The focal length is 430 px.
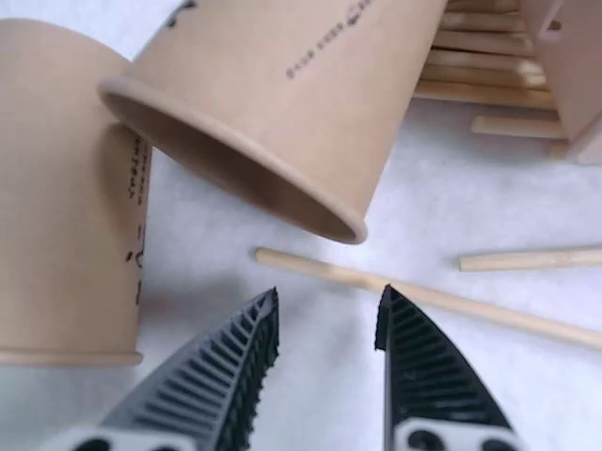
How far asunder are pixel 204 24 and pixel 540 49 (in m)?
0.099

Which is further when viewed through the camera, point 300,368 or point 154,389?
point 300,368

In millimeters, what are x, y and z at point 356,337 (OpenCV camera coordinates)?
(21, 38, 138)

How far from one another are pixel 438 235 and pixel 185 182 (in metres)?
0.086

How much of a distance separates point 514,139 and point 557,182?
1.9 cm

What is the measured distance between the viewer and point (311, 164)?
0.261ft

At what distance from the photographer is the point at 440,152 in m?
0.138

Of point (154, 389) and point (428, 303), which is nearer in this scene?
point (154, 389)

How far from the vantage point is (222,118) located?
0.244ft

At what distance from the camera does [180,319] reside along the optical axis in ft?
0.467

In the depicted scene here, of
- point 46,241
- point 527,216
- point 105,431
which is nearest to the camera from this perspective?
point 105,431

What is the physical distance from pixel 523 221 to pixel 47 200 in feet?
0.444

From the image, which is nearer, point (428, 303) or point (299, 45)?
point (299, 45)

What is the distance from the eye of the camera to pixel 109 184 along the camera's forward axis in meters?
0.115

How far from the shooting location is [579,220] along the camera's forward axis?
0.433 feet

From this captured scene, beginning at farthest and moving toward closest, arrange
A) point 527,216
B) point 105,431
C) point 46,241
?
point 527,216
point 46,241
point 105,431

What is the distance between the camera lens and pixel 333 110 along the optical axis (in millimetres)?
83

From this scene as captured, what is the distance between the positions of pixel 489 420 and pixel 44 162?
0.112 m

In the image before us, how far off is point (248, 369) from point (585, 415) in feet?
0.340

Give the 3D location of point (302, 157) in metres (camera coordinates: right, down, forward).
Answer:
(0.002, -0.012, 0.079)

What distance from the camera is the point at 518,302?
13.3cm

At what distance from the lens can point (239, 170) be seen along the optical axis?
0.140 meters

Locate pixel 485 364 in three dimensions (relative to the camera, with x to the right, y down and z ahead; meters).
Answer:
(0.061, 0.045, 0.134)
